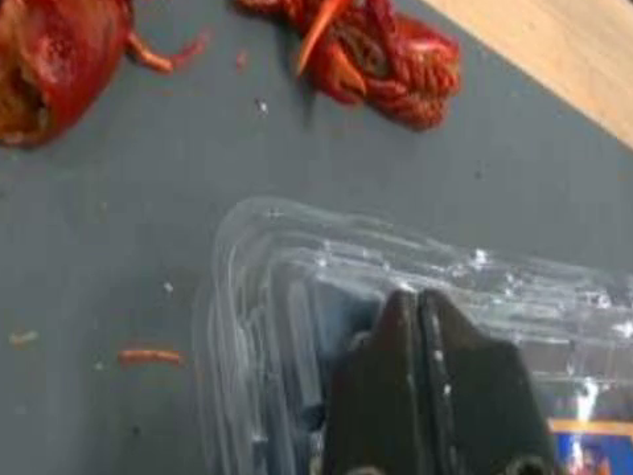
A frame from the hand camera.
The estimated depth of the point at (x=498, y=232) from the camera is 24 cm.
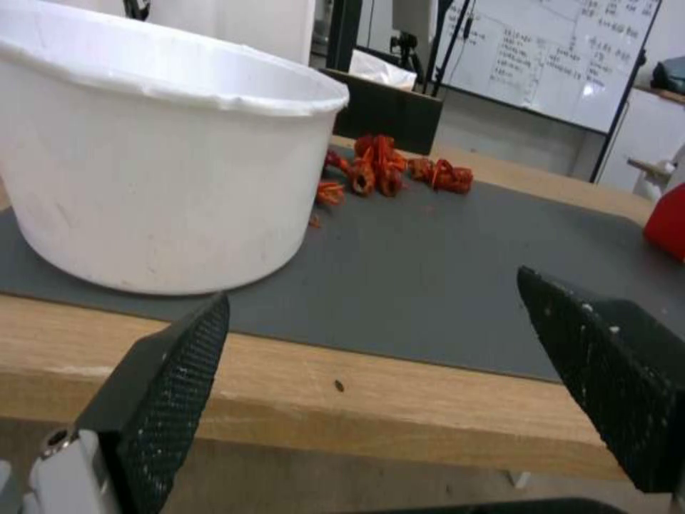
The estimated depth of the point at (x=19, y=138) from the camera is 16 cm.
